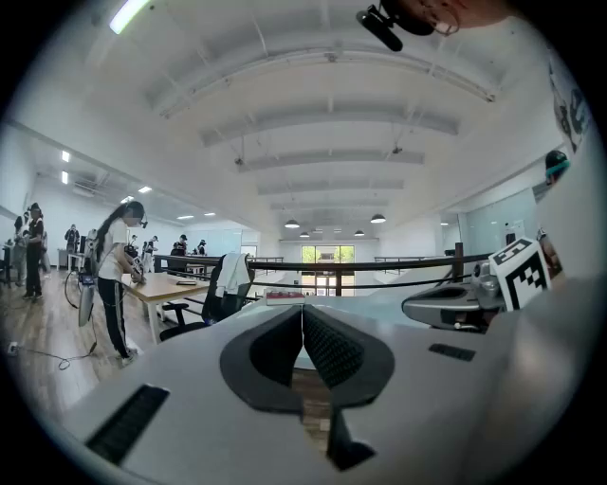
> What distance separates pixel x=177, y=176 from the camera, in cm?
Its depth is about 216.4 centimeters.
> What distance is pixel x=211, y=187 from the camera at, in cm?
The camera is 313.7 centimeters from pixel x=211, y=187.
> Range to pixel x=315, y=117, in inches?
The depth is 87.3 inches.
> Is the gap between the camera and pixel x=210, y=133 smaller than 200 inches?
yes
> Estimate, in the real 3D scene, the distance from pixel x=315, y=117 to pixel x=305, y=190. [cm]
Around 298.0 centimeters, point to point.
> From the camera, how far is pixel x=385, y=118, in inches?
Approximately 79.1 inches.
